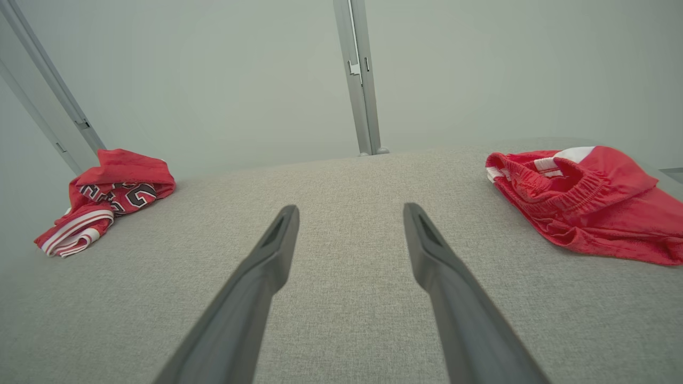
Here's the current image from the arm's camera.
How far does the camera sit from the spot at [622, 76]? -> 60.2 cm.
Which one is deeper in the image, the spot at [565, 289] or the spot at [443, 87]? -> The spot at [443, 87].
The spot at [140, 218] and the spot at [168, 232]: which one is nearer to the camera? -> The spot at [168, 232].
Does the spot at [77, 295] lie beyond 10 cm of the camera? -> Yes.
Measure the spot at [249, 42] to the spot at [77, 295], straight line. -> 64.4 cm.
